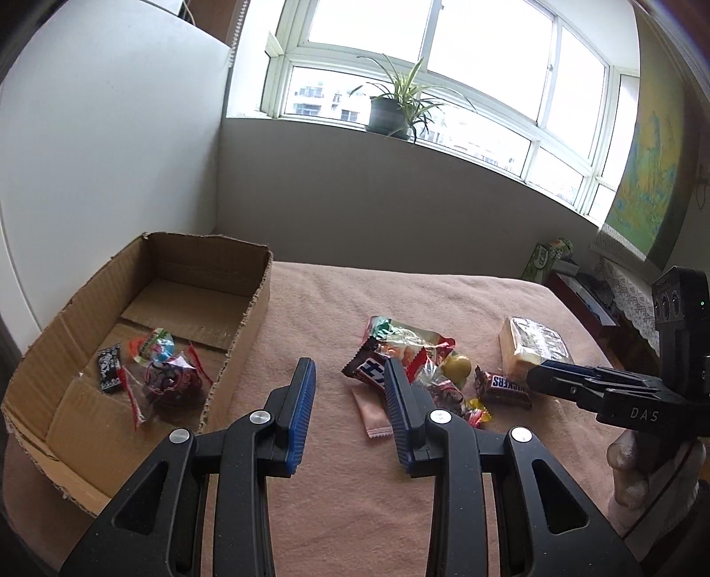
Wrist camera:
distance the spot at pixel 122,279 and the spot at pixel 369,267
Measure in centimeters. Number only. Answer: 70.9
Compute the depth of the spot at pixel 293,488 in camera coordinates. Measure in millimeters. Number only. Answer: 148
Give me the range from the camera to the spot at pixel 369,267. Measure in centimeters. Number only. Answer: 85.1
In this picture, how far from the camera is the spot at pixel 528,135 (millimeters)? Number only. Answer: 1261
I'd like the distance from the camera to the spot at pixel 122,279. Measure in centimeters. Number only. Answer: 21.1
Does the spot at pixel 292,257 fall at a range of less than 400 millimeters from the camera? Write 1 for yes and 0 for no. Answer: 0
